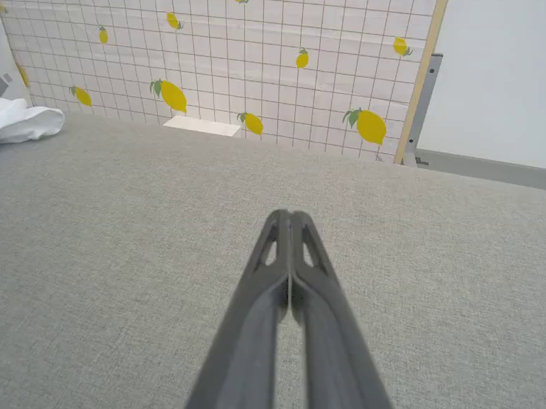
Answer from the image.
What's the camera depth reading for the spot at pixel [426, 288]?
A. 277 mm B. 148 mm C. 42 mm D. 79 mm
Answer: A. 277 mm
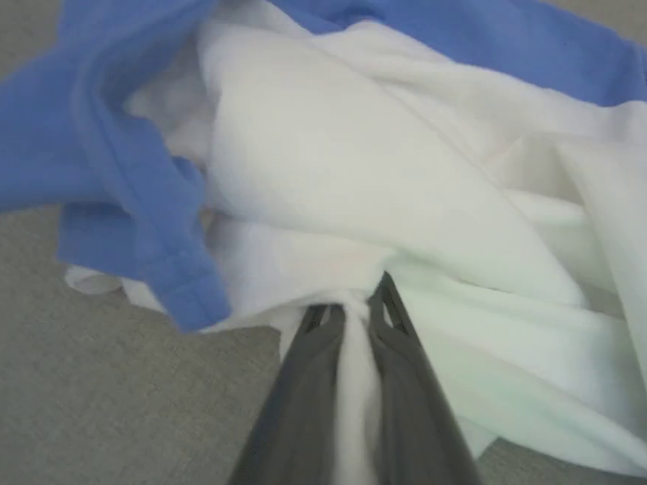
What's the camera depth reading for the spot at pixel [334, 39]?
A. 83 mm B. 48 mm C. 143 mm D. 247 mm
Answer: C. 143 mm
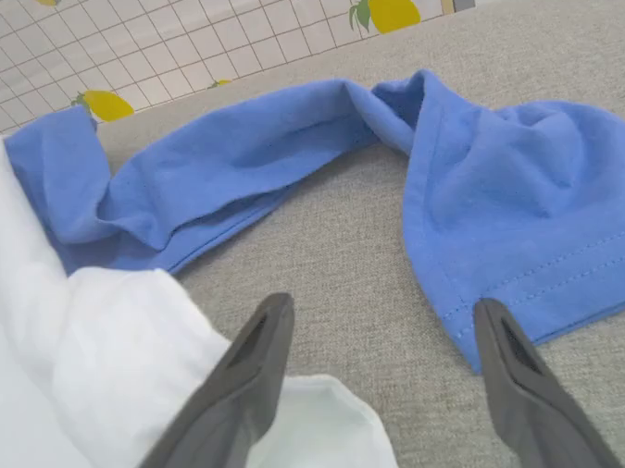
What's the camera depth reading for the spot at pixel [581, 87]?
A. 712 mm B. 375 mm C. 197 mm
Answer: C. 197 mm
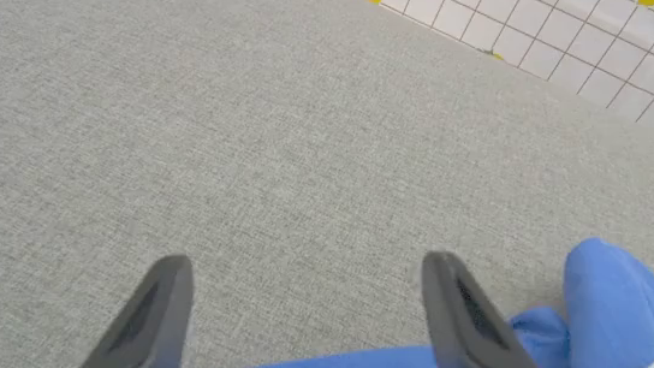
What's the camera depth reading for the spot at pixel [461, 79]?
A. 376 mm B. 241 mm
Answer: A. 376 mm
